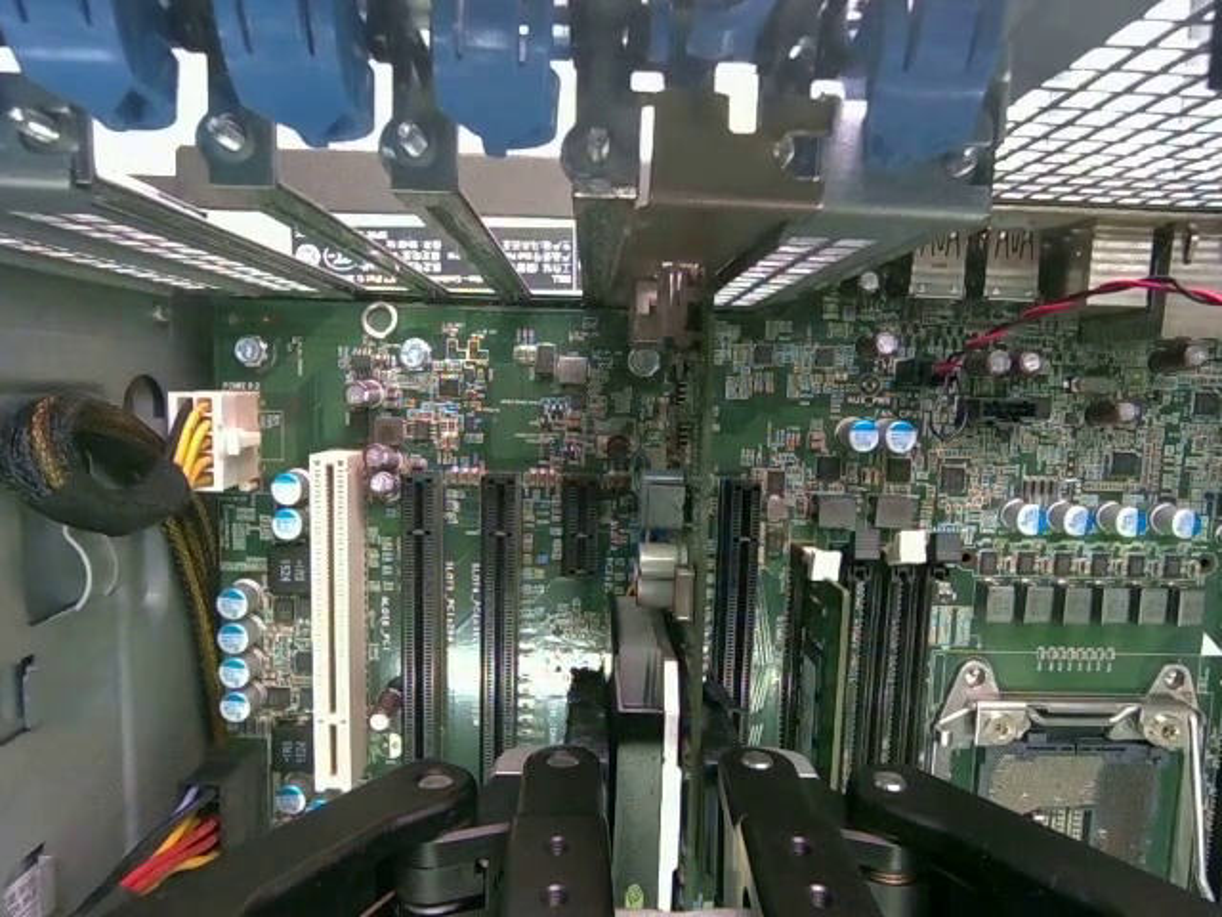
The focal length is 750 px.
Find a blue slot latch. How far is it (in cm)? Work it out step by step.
Position in the image: (499, 77)
Opposite edges: (434, 78), (558, 78)
Apparent span = 558 - 434 = 124 px
True span ≈ 1.2 cm
Depth = focal length · true span / apparent span = 750 · 1.2 / 124 = 7.3 cm
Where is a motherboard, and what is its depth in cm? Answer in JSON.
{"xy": [575, 383], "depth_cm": 19.2}
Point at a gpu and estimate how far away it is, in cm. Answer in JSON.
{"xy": [642, 726], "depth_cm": 12.6}
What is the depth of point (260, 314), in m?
0.190
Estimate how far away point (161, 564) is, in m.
0.183
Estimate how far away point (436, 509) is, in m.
0.194
